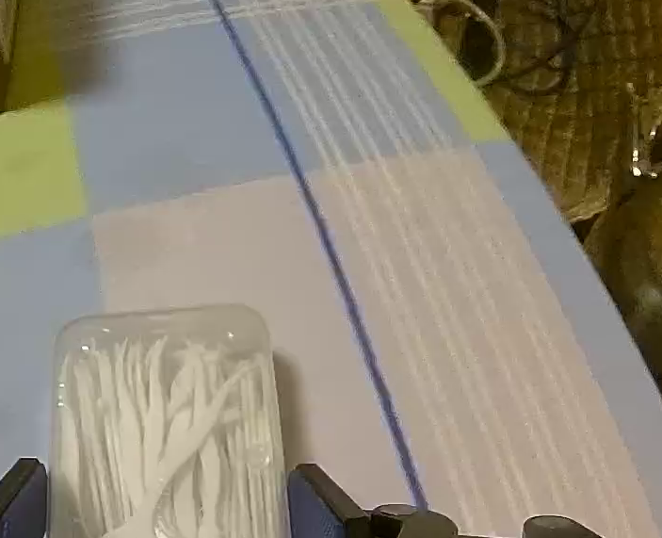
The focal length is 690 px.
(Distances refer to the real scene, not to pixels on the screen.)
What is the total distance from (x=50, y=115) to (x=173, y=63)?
0.184 ft

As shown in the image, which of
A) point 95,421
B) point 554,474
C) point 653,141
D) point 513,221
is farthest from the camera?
point 653,141

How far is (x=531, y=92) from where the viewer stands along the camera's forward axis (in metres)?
0.783

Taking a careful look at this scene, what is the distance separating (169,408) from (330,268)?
0.096 m

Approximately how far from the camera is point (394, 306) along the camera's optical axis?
22.4cm

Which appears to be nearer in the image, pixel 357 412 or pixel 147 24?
pixel 357 412

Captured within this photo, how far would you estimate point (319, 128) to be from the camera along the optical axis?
0.265 m

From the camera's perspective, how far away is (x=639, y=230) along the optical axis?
526 mm

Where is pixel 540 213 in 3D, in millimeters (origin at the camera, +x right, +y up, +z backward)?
(79, 21, -255)

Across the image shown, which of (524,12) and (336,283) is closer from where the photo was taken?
(336,283)

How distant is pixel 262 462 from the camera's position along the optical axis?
0.143 meters

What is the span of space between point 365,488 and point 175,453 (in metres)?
0.068

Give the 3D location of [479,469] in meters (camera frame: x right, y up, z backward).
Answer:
(0.045, -0.057, -0.196)

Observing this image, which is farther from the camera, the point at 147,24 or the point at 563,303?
the point at 147,24

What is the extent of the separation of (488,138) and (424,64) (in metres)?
0.047

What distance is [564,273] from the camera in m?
0.241

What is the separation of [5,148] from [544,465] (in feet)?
0.715

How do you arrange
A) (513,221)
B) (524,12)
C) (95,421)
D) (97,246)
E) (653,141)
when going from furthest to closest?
(524,12) → (653,141) → (513,221) → (97,246) → (95,421)

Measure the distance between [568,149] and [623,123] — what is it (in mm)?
178

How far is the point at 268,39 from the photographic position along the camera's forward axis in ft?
0.965

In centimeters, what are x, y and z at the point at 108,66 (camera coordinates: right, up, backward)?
(-8.9, 8.5, -27.4)

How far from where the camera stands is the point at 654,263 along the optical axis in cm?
50.9

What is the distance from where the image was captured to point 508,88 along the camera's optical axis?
0.766 metres
